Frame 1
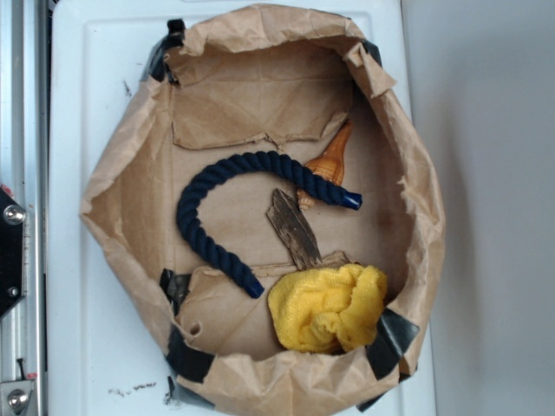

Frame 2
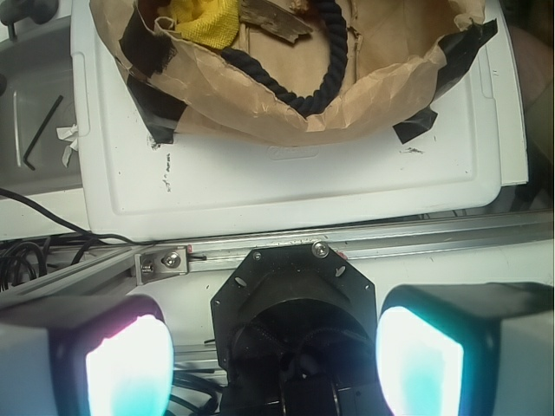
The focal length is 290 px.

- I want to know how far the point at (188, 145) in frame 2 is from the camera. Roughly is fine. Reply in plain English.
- Depth: 27 cm.
